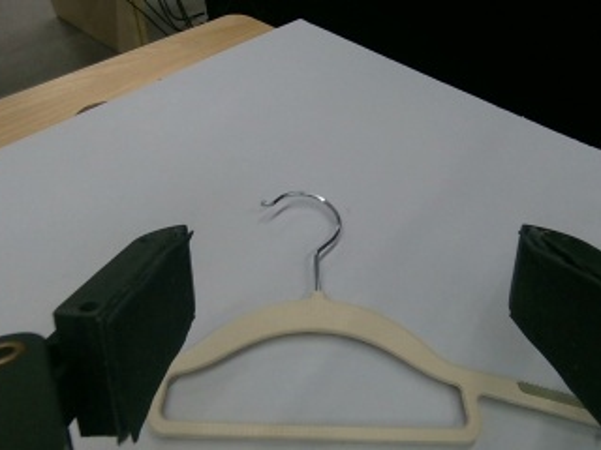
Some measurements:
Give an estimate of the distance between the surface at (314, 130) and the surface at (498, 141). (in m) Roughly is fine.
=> ~0.16 m
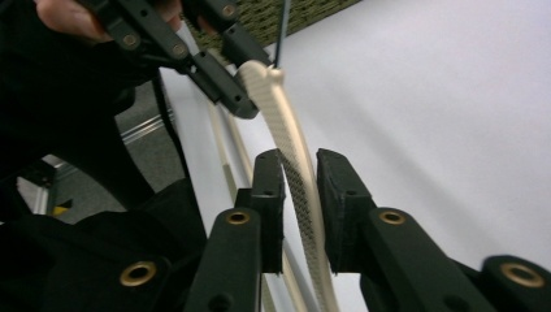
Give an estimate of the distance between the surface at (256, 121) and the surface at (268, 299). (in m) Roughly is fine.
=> ~0.16 m
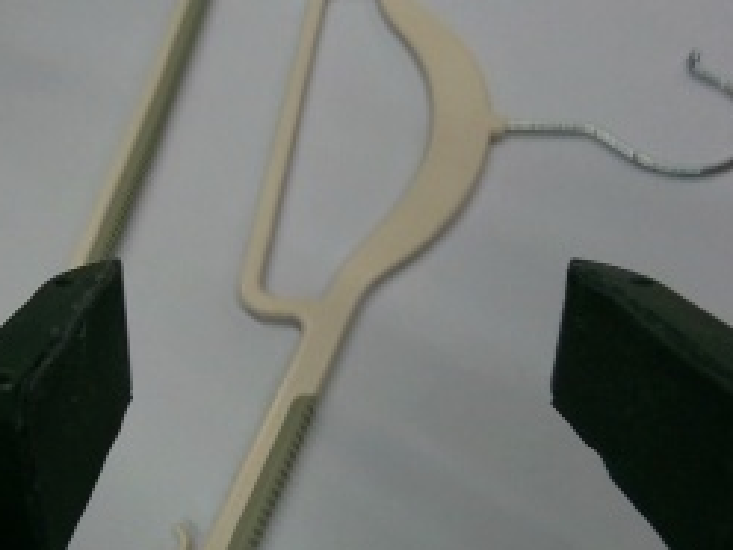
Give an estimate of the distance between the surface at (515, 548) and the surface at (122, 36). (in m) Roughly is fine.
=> ~0.23 m
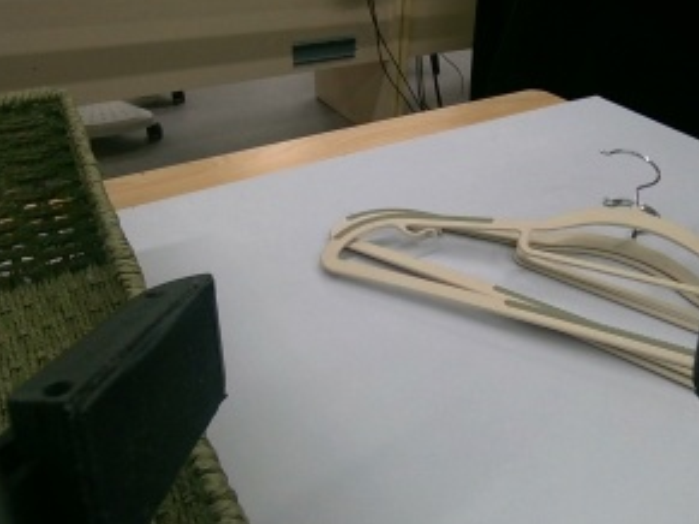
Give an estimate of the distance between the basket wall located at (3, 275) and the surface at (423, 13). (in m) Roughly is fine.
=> ~1.62 m
